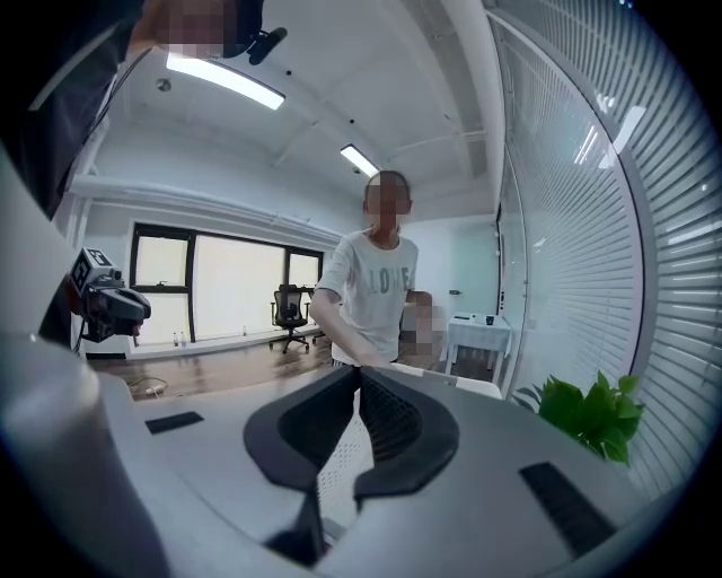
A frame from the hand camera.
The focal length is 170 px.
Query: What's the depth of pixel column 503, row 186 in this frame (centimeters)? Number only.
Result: 154
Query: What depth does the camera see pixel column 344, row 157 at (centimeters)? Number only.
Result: 274
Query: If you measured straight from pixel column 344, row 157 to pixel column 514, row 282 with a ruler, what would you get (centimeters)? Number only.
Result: 327
